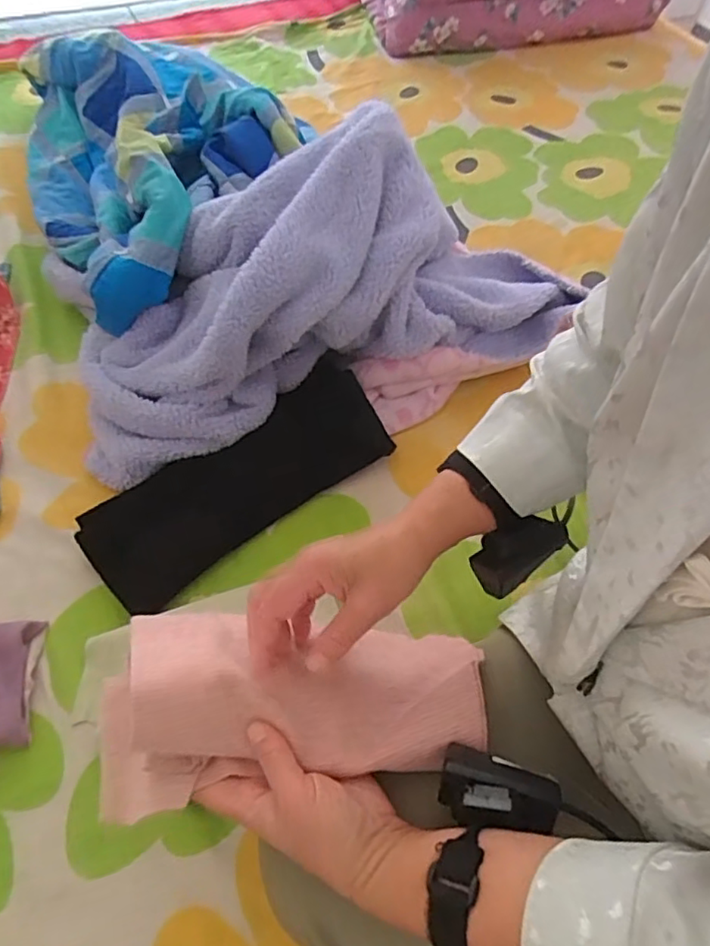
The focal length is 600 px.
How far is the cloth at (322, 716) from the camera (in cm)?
41.0
